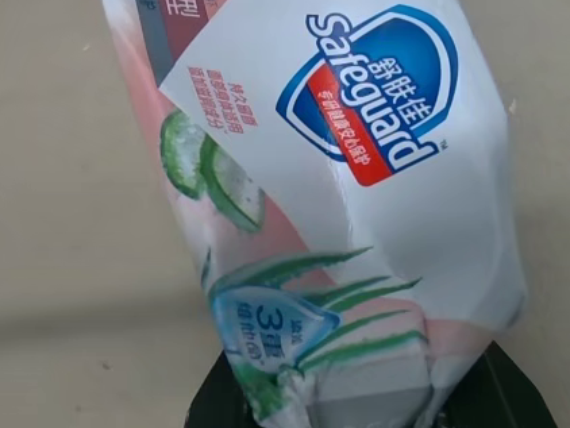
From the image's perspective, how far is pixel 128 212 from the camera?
123 millimetres

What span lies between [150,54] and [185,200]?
29mm

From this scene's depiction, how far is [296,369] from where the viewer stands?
6.3 centimetres

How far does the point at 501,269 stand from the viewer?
0.230 ft

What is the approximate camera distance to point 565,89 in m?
0.132

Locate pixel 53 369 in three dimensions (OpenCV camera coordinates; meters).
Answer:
(-0.046, 0.031, 0.106)

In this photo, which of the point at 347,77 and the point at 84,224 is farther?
the point at 84,224

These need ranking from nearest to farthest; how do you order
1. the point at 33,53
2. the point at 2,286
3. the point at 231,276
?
the point at 231,276
the point at 2,286
the point at 33,53

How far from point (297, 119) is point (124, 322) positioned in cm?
5.7

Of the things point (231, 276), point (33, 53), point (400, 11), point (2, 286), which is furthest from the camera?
point (33, 53)

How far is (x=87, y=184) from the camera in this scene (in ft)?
0.420

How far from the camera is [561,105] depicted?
12.9 cm

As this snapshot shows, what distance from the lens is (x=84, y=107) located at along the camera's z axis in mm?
141

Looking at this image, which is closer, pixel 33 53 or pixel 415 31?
pixel 415 31

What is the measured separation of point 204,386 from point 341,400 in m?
0.018

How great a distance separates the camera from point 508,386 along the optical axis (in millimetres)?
65

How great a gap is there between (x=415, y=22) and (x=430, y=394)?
61 mm

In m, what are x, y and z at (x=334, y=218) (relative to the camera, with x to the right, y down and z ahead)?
(0.007, 0.001, 0.075)

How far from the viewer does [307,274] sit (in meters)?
0.070

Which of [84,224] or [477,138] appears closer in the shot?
[477,138]

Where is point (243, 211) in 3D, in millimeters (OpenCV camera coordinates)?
(-6, 0, 75)
